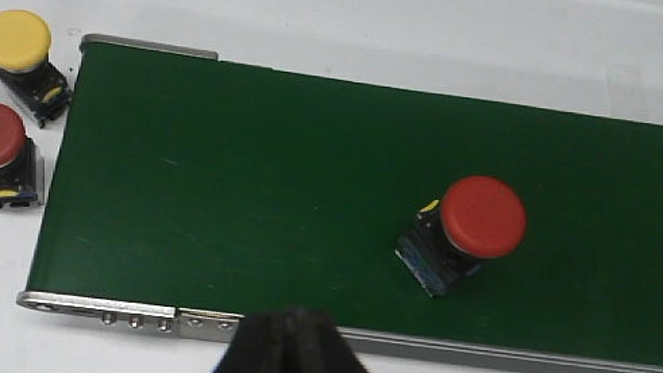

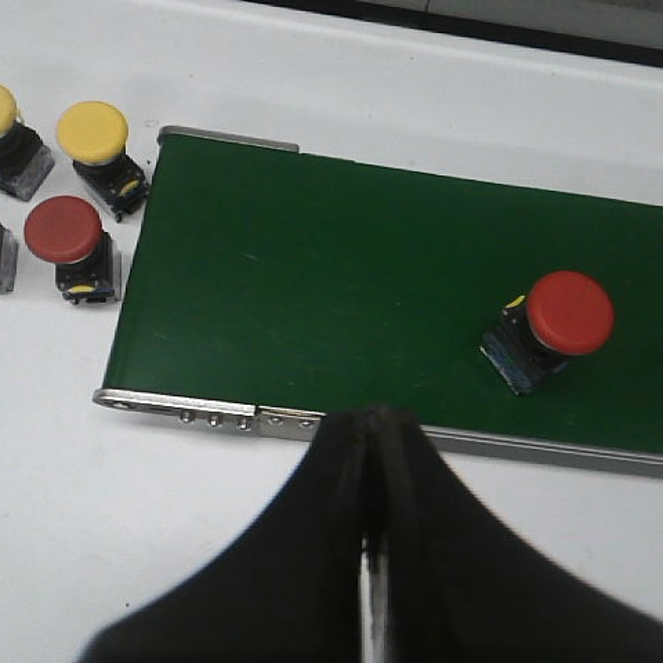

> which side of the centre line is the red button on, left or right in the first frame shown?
Right.
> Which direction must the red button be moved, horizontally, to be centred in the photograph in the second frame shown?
Left.
